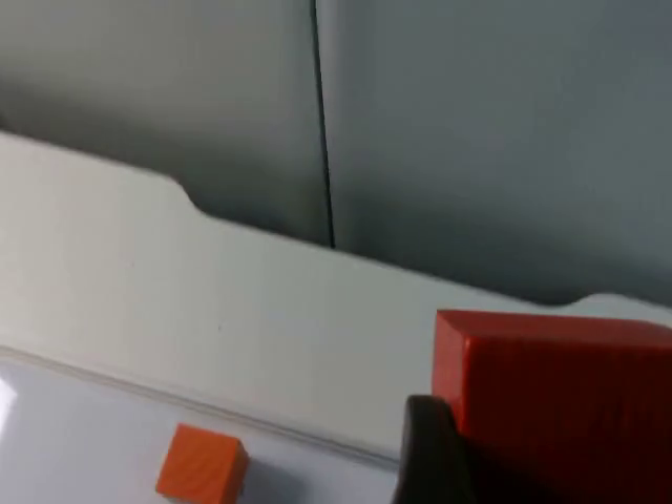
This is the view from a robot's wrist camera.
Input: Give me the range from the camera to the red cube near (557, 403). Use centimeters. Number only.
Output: 10.5
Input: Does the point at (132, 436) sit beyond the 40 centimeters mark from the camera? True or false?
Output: True.
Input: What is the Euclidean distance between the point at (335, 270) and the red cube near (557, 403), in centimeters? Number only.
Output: 52.2
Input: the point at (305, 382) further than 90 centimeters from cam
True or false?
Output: False.
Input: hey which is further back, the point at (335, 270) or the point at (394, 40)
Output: point at (335, 270)
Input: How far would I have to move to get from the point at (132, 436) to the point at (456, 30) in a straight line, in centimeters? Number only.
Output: 41.1
